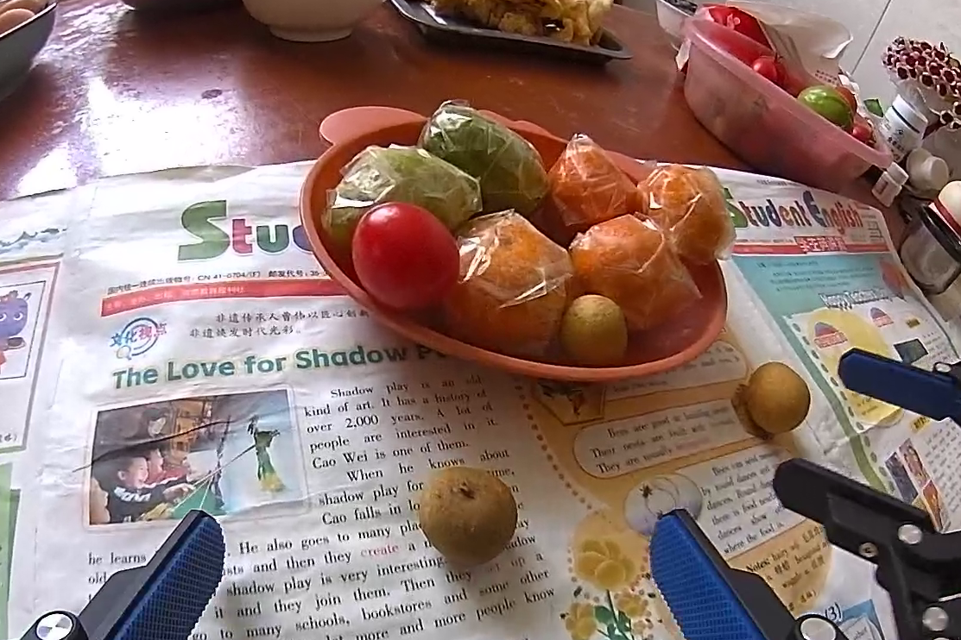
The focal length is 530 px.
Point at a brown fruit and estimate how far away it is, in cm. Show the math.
Pixel: (465, 506)
Endpoints: (429, 476), (504, 548)
Apparent size = √((504 - 429)² + (548 - 476)²) = 104 px
True size ≈ 2.5 cm
Distance from the camera = focal length × true size / apparent size = 530 × 2.5 / 104 = 12.7 cm
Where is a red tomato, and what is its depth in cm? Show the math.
Pixel: (402, 245)
Endpoints: (363, 216), (443, 296)
Apparent size = √((443 - 363)² + (296 - 216)²) = 113 px
True size ≈ 2.9 cm
Distance from the camera = focal length × true size / apparent size = 530 × 2.9 / 113 = 13.6 cm
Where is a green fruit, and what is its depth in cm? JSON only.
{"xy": [820, 97], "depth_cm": 27.9}
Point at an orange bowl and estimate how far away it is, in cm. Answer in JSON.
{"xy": [667, 347], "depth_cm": 16.7}
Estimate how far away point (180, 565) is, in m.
0.090
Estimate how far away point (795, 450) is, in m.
0.175
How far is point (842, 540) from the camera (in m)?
0.113
